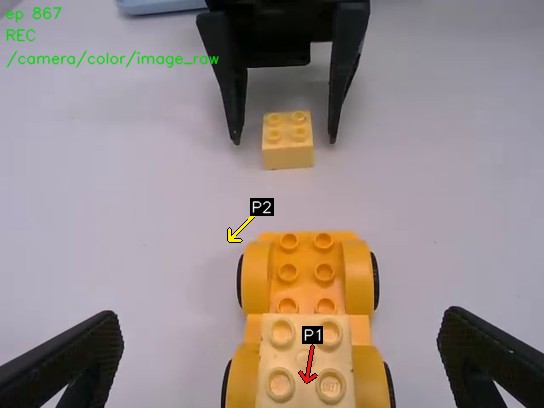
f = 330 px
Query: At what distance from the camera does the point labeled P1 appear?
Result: Close to 0.106 metres.
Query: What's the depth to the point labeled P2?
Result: The point labeled P2 sits about 0.188 metres away.
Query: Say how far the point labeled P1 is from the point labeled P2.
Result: My estimate is 0.098 metres.
